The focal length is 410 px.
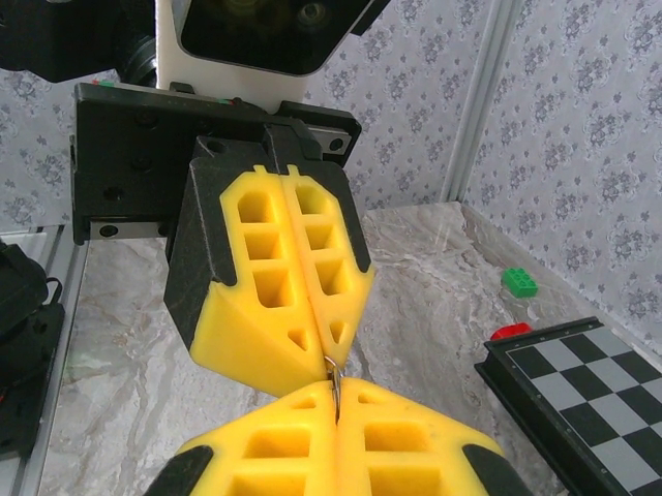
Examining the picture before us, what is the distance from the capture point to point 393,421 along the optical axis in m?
0.072

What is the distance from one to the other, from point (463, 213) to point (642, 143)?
328 mm

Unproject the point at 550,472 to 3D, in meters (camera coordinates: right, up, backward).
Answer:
(0.213, -0.219, -0.390)

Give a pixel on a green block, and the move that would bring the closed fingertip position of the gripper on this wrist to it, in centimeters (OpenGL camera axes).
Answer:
[520, 281], offset (28.8, -1.5, -52.4)

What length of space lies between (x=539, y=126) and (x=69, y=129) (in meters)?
0.757

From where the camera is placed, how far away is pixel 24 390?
401mm

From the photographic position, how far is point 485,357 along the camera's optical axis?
507 millimetres

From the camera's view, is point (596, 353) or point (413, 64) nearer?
point (596, 353)

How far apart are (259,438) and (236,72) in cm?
11.3

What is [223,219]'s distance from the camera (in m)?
0.106

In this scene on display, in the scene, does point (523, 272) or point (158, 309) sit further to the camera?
point (523, 272)

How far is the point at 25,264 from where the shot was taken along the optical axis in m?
0.376

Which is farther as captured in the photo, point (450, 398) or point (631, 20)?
point (631, 20)

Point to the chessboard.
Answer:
(579, 377)

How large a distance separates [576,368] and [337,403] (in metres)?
0.473

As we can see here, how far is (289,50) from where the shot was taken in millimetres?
112

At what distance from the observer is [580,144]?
0.633m

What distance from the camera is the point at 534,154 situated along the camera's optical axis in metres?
0.718

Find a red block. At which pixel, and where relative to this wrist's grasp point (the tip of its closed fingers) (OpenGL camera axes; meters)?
[507, 332], offset (0.226, -0.073, -0.428)

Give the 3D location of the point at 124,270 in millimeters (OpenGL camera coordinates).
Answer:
(-301, -31, -581)

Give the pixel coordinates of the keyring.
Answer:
(335, 372)
